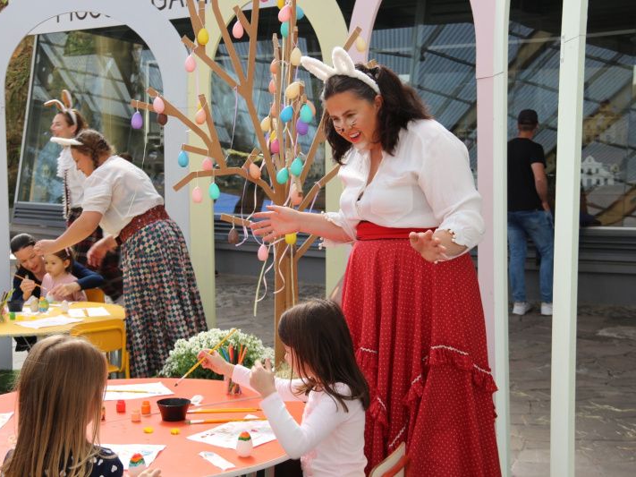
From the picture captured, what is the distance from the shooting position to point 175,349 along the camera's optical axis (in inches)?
167

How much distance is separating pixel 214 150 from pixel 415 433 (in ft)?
6.52

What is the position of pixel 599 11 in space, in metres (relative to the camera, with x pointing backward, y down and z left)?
(-9.95, -2.76, -3.43)

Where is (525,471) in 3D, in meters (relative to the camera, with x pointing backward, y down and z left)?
(-4.09, 1.16, -1.04)

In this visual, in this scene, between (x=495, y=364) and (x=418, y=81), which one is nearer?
(x=495, y=364)

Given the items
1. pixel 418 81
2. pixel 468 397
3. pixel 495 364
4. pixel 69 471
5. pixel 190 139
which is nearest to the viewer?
pixel 69 471

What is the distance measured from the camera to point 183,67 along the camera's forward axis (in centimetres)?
565

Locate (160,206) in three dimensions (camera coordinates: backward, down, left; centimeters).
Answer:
(-482, -19, 93)

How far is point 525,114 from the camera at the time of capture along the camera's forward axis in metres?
7.87

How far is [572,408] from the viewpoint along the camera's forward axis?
9.24 feet

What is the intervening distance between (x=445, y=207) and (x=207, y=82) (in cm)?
348

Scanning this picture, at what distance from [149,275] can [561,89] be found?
9.19 ft

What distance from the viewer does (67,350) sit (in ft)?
6.73

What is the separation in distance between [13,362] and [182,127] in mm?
2671

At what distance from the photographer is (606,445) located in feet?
14.8

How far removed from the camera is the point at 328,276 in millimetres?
5173

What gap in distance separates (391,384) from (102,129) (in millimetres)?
11775

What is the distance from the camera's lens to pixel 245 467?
2.27 metres

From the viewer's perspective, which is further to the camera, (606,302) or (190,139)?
(606,302)

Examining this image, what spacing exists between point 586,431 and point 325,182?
2098 millimetres

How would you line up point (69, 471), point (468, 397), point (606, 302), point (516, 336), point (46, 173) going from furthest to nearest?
point (46, 173)
point (606, 302)
point (516, 336)
point (468, 397)
point (69, 471)

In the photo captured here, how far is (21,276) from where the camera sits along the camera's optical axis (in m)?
5.94

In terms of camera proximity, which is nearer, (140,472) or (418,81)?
(140,472)
